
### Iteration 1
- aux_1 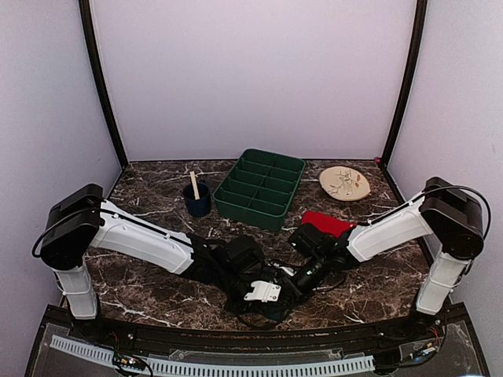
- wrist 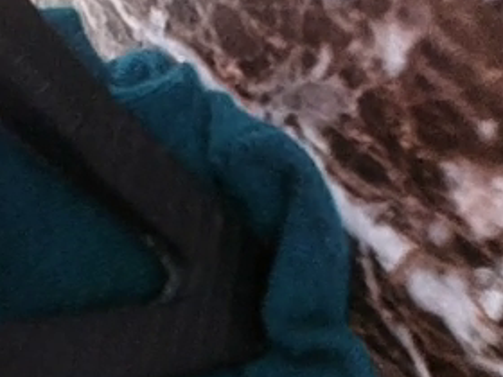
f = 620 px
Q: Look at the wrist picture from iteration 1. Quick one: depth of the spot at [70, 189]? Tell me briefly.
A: Estimated at 7.2 cm.
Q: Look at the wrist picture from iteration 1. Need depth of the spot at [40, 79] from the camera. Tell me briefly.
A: Roughly 6.4 cm from the viewpoint.

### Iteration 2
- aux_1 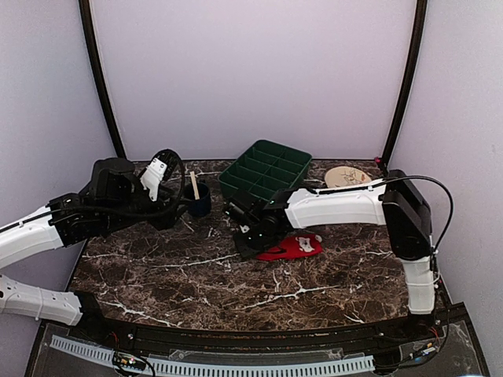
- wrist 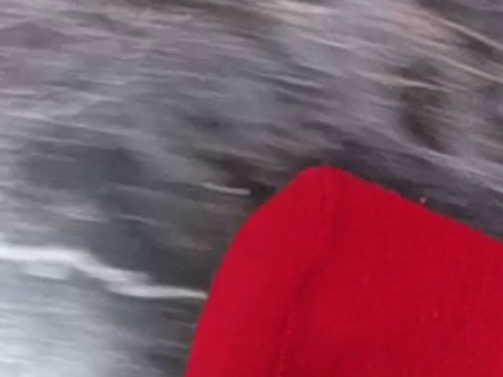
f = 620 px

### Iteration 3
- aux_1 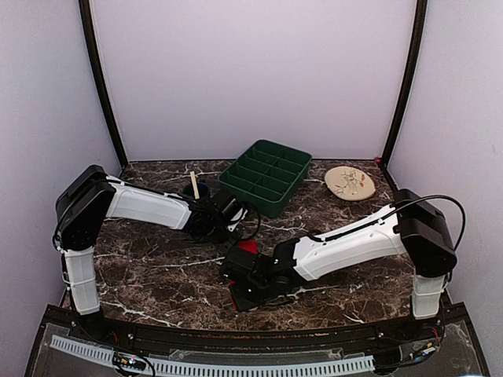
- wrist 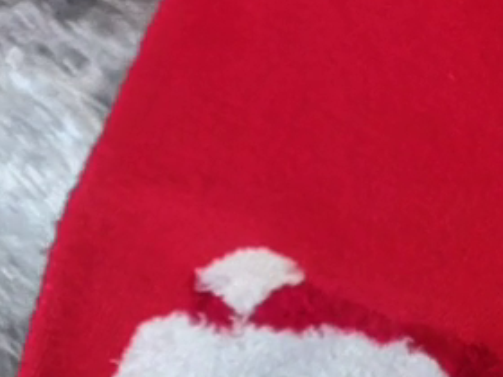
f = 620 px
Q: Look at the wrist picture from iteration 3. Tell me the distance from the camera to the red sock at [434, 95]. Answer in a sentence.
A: Its depth is about 6.6 cm.
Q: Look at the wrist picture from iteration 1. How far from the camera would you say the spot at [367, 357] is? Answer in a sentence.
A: The depth is 8.1 cm.
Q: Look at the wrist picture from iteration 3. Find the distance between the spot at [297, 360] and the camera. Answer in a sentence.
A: It's roughly 7.1 cm from the lens.
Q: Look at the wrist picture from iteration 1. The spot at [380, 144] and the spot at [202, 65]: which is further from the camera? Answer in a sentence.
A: The spot at [202, 65], it's more distant.
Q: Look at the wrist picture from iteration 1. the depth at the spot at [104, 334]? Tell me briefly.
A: Close to 6.5 cm.
